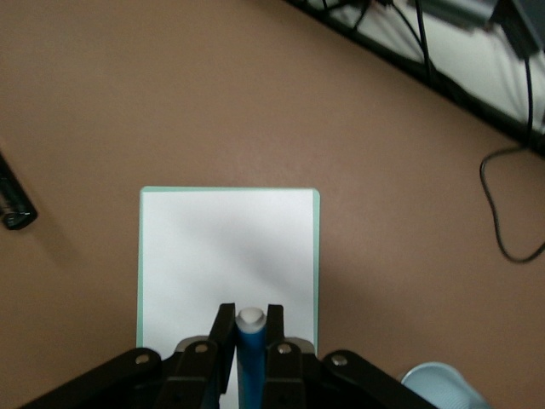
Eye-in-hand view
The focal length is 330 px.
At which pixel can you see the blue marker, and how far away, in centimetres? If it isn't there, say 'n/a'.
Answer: <251, 359>, 14.8 cm
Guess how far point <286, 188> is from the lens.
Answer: Around 40.1 cm
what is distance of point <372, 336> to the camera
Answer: Around 39.0 cm
